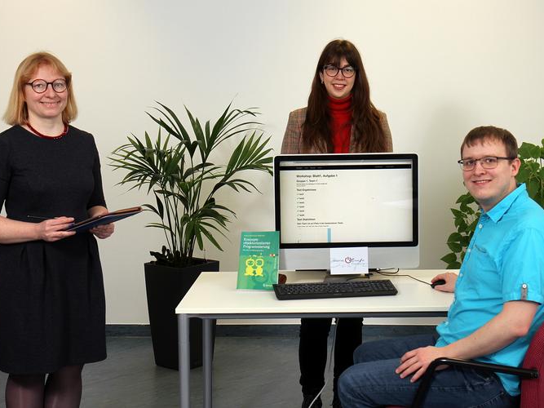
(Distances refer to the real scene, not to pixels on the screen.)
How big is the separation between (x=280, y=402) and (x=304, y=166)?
4.50 feet

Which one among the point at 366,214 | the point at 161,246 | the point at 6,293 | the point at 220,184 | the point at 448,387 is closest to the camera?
the point at 448,387

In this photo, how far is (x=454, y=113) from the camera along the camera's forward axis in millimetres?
4292

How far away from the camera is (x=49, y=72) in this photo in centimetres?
223

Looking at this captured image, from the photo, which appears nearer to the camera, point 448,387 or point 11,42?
point 448,387

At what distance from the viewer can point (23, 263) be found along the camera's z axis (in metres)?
2.19

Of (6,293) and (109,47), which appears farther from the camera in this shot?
(109,47)

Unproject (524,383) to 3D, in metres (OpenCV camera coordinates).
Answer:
(0.69, 0.49, 1.80)

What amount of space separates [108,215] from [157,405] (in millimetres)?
1498

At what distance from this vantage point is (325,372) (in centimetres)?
374

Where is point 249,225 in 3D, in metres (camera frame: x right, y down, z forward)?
(-0.15, 0.14, 4.43)

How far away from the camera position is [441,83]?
4.28 meters

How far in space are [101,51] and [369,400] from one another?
3.20 metres

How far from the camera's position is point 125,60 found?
4.35m

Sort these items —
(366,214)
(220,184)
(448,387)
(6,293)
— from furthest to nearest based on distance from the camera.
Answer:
1. (220,184)
2. (366,214)
3. (6,293)
4. (448,387)

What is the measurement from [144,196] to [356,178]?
7.15 ft

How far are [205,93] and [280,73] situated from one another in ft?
1.67

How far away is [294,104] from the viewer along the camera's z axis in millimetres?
4339

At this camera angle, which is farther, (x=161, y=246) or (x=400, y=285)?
(x=161, y=246)

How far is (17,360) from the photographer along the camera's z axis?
86.2 inches

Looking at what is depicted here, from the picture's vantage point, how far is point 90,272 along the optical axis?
2362 millimetres

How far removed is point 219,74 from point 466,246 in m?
1.90

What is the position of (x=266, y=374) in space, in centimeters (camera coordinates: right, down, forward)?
(-3, 96, 372)
